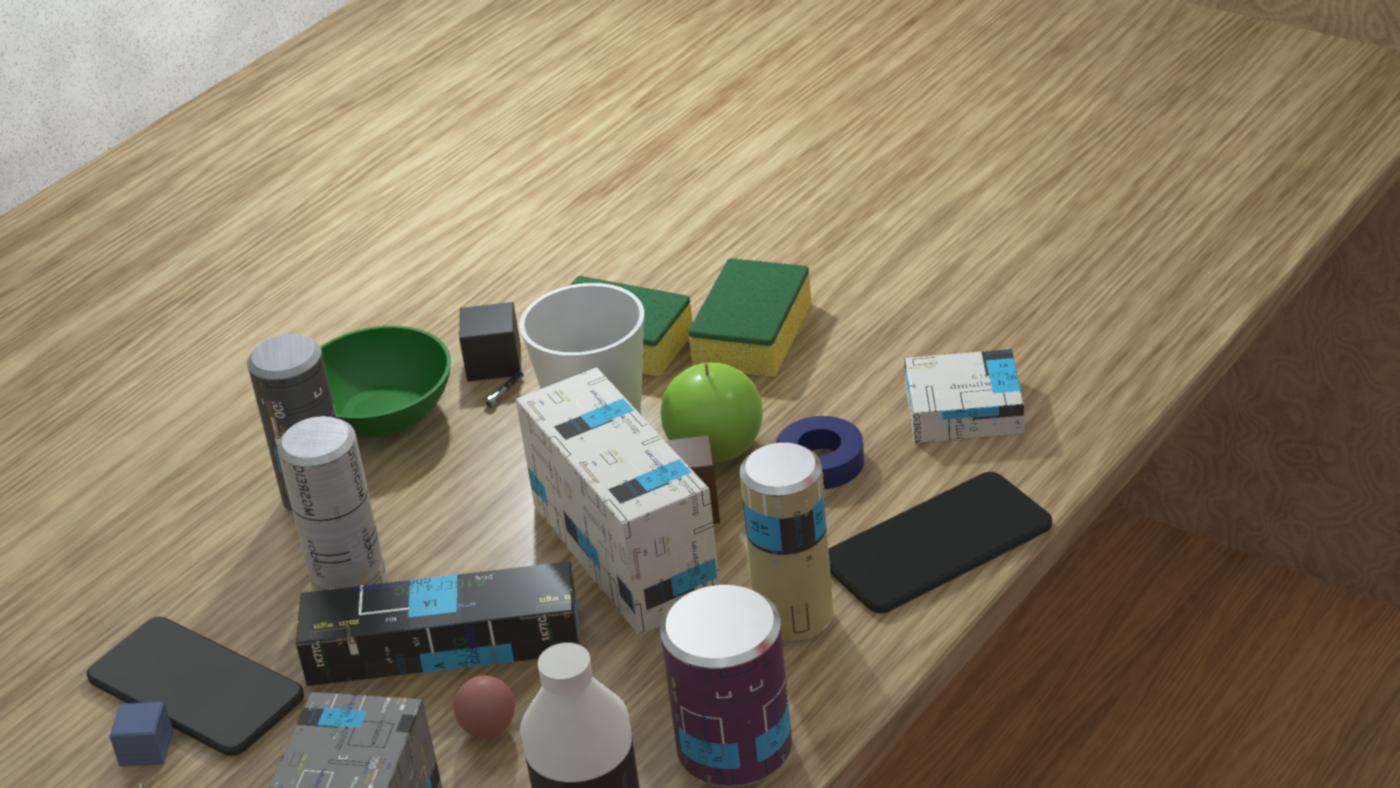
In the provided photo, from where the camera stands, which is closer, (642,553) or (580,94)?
(642,553)

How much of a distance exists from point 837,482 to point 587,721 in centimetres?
41.0

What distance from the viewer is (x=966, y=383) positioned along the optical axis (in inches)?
68.75

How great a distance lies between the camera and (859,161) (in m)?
2.067

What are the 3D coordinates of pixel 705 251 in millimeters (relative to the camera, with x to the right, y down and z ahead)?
(5, -119, 1974)

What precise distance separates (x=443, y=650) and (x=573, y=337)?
1.002 ft

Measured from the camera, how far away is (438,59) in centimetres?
229.2

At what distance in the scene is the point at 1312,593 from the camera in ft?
8.264

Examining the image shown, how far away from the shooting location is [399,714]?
1.445 meters

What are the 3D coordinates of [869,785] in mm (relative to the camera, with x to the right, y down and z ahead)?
(169, 391, 2355)

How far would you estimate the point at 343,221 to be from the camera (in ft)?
6.780

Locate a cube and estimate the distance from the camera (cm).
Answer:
(490, 341), 183.3 cm

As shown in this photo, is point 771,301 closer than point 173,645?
No

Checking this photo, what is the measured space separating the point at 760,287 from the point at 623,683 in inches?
16.38

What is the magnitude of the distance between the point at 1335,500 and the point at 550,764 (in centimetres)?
134.1

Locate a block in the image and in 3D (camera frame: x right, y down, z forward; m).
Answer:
[141,734], at (-0.361, 0.220, 1.524)

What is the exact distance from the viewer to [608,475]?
5.190 ft

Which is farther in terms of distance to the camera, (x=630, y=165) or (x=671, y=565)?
(x=630, y=165)

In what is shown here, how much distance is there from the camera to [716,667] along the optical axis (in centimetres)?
141.2
